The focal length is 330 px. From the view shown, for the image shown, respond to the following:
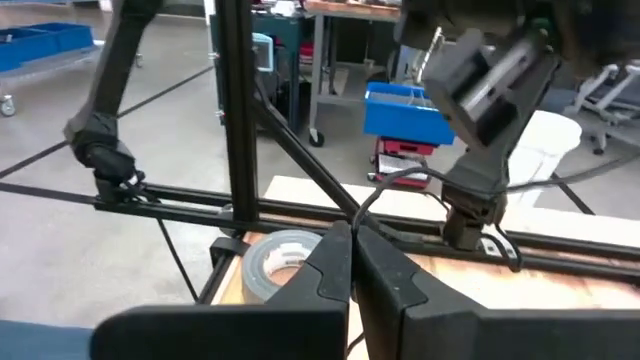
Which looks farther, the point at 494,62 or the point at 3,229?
the point at 3,229

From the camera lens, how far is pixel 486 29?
0.616 feet

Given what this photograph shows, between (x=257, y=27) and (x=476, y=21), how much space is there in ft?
6.98

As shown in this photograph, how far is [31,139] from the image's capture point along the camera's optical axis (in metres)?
2.30

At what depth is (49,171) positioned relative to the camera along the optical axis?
198.2 centimetres

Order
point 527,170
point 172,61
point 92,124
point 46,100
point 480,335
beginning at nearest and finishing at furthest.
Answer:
point 480,335, point 92,124, point 527,170, point 46,100, point 172,61

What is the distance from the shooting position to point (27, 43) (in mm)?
2880

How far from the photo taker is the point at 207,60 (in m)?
4.40

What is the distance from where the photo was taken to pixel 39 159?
2083 mm

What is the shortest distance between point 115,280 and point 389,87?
178.0 centimetres

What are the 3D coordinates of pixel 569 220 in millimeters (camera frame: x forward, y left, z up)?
(630, -488, -76)

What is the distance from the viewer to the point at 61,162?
2076 mm

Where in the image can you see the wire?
[375,195]

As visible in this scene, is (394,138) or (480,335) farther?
(394,138)

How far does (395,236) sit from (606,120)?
3451 millimetres

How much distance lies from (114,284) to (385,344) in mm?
1592

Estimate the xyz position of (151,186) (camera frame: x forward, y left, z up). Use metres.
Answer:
(0.610, 0.322, -0.009)

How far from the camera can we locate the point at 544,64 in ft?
0.53
